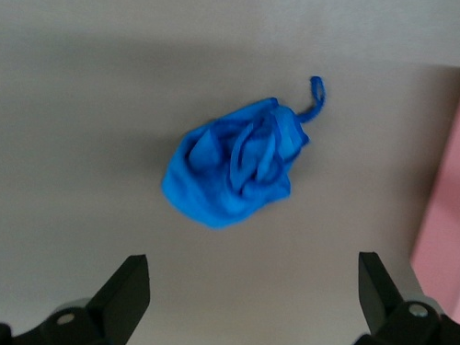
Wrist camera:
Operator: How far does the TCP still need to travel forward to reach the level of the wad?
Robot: The wad: 0.130 meters.
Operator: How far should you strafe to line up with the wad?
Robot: Around 0.023 meters to the left.
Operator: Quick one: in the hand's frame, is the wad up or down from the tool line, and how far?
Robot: The wad is 0.016 meters up.
